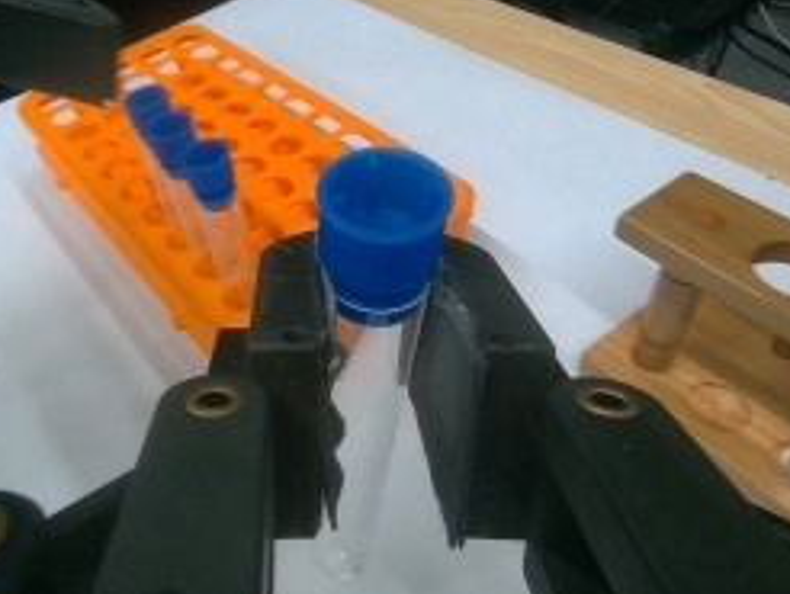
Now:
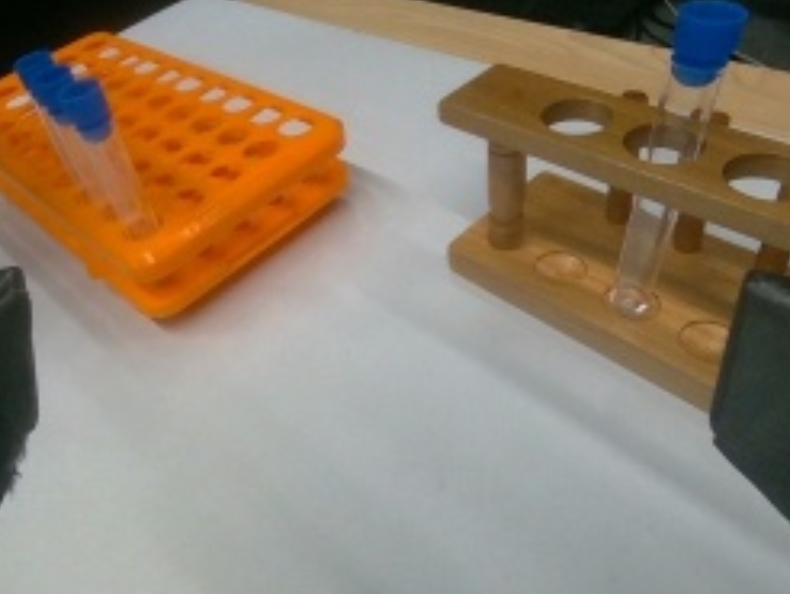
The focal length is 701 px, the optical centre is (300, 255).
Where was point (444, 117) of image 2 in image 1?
[623, 234]
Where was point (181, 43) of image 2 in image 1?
[274, 38]
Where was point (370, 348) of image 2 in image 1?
hidden
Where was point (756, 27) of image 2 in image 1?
out of view
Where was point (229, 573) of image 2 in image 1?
out of view
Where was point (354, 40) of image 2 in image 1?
[466, 59]
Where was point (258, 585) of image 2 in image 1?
out of view
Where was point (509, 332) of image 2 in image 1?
hidden
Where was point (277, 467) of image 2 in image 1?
out of view
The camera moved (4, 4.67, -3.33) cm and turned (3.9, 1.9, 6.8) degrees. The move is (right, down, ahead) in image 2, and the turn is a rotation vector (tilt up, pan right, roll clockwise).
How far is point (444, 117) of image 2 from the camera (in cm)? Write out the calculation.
Match in image 1: (623, 234)
Lens distortion: small
With the camera's turn undone = (623, 234) rotated by (-3.9, -1.9, -6.8) degrees = (593, 245)
Disparity in x = 593 - 444 = 149 px
Pixels from centre = 593 - 300 = 293 px
Depth = (focal length * move right - pixels from centre * move ahead) / disparity = (701 * 4 - 293 * (-3.33)) / 149 = (2804 - (-975.69)) / 149 = 3779.69 / 149 = 25.4 cm
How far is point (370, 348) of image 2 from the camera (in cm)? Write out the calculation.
Match in image 1: hidden, so can't triangulate
Depth: about 28.5 cm
